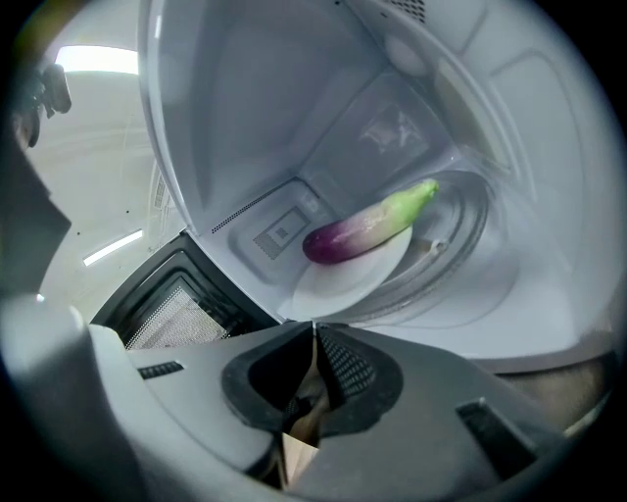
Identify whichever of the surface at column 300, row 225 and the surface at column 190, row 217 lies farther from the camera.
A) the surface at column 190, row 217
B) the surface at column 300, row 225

B) the surface at column 300, row 225

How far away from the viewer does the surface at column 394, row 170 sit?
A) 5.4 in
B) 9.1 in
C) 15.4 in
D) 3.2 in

B) 9.1 in

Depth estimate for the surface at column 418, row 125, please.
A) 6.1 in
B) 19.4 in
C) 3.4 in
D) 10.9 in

A) 6.1 in

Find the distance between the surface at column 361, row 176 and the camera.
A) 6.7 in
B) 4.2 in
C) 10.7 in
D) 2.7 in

C) 10.7 in

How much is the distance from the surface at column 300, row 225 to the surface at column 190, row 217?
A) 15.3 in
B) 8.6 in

B) 8.6 in

